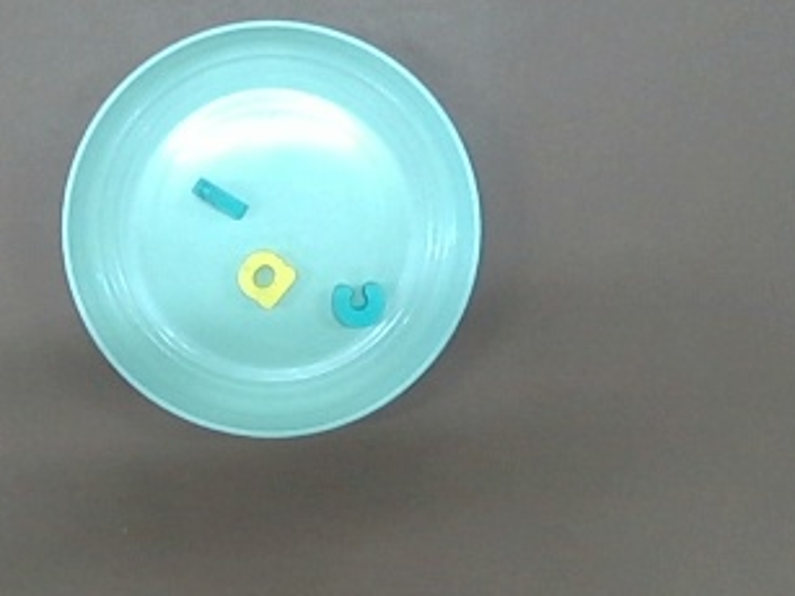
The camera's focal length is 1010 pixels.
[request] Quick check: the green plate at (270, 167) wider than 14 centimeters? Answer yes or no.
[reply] Yes.
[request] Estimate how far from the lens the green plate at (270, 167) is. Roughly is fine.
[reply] 49 centimeters.
